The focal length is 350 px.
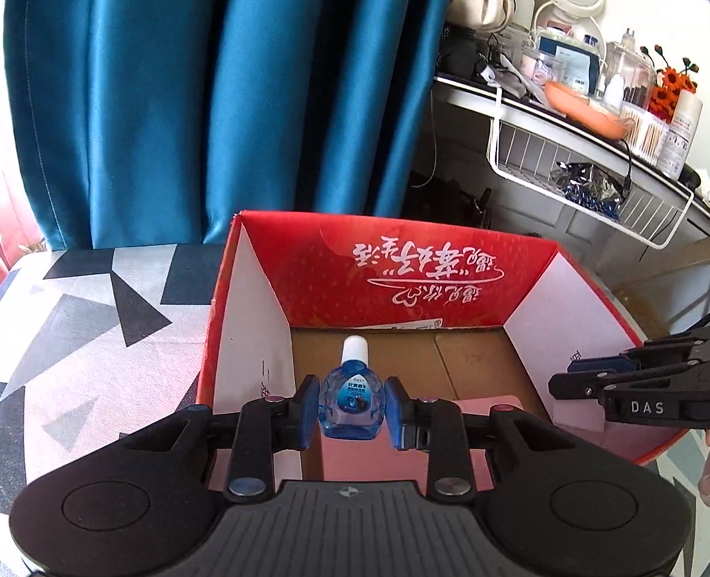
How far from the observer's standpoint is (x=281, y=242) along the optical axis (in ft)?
0.850

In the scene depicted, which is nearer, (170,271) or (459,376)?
(459,376)

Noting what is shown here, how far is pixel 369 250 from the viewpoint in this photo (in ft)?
0.906

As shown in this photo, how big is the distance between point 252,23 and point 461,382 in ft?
1.267

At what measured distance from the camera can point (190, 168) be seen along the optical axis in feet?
1.112

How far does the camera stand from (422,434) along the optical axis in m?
0.099

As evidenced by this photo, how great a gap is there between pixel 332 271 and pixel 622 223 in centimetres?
51.2

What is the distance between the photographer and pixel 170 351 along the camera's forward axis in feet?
0.925

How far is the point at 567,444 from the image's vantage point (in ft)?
0.229

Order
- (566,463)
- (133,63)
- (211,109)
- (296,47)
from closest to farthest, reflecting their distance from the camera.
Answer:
(566,463), (133,63), (296,47), (211,109)

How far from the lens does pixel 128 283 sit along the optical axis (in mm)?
338

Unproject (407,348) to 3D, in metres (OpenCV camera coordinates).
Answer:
(0.049, 0.056, 0.325)

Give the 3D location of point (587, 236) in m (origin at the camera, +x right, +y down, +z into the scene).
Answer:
(0.749, -0.173, 0.931)

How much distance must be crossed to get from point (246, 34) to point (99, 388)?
34.3 cm

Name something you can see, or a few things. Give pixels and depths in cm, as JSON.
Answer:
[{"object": "red box", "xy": [453, 285], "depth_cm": 31.1}, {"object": "small blue bottle", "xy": [352, 402], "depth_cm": 13.4}]

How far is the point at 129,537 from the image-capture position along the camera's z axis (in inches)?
1.45

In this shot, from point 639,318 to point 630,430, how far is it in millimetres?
924

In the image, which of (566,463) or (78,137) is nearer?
(566,463)
